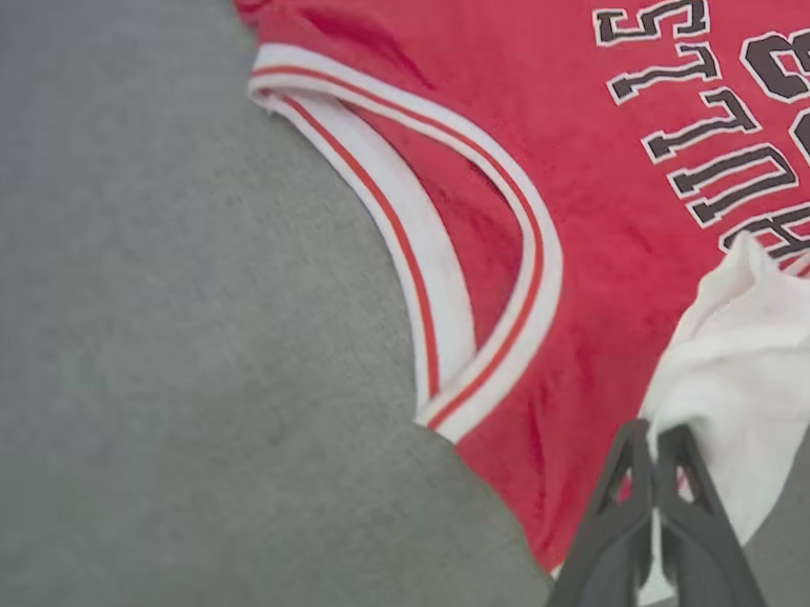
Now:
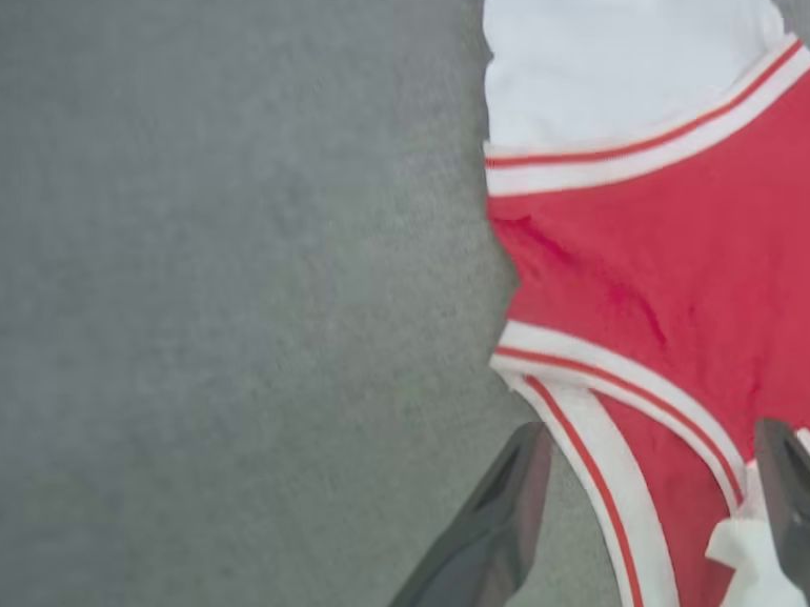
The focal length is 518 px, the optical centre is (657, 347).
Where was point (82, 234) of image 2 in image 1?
out of view
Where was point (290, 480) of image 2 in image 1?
[135, 273]
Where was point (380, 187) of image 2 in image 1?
[208, 45]
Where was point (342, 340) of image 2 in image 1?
[177, 158]
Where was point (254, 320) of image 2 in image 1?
[101, 156]
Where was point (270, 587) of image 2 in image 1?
[119, 366]
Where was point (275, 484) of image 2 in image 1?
[121, 279]
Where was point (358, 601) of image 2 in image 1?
[201, 367]
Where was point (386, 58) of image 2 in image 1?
out of view
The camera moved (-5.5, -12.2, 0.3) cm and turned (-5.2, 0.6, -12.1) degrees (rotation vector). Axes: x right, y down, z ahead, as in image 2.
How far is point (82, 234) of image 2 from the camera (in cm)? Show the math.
Match in image 1: out of view, so can't triangulate
Depth by eye ≈ 16.7 cm
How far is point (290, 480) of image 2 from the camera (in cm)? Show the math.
Match in image 1: (135, 273)
Lens distortion: too large to triangulate
Depth by eye ≈ 16.4 cm
